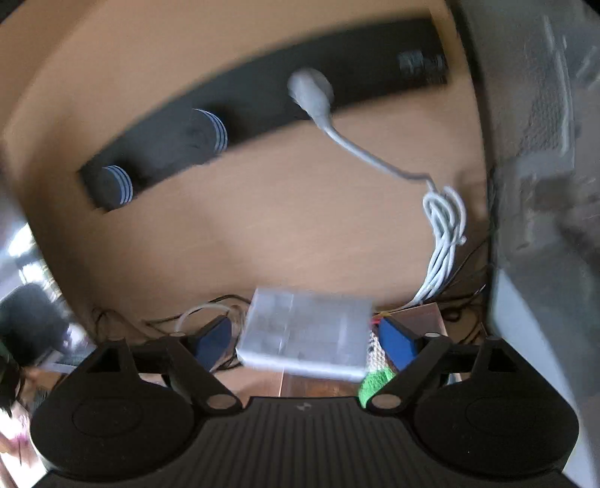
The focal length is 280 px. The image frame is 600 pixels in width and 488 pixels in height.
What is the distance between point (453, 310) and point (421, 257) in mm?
91

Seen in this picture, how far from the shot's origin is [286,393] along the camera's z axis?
325 mm

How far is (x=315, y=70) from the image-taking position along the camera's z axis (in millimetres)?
258

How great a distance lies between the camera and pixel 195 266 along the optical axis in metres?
0.421

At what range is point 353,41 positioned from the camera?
0.780 feet

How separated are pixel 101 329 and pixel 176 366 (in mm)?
640

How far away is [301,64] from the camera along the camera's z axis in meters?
0.255

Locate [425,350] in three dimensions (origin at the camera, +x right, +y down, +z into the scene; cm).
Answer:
(3.6, 2.8, 8.2)

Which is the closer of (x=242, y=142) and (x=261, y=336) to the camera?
(x=261, y=336)

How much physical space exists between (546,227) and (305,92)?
0.937 ft

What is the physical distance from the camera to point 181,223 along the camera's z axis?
0.382 meters

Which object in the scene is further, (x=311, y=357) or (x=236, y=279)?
(x=236, y=279)

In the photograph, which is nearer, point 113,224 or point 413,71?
point 413,71

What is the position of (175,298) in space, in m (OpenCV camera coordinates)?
(-0.231, 0.066, 0.459)

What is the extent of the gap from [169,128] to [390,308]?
405 millimetres

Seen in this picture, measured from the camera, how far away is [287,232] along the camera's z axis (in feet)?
1.258

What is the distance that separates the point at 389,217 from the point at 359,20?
0.250 m

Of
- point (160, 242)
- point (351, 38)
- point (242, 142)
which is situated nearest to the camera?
point (351, 38)

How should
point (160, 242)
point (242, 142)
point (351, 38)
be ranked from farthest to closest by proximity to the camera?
point (160, 242), point (242, 142), point (351, 38)

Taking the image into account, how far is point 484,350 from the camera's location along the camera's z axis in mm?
74

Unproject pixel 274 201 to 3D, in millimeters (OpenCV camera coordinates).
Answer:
(-43, -73, 359)

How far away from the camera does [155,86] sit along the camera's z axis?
27.5 centimetres

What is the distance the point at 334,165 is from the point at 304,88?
105 millimetres
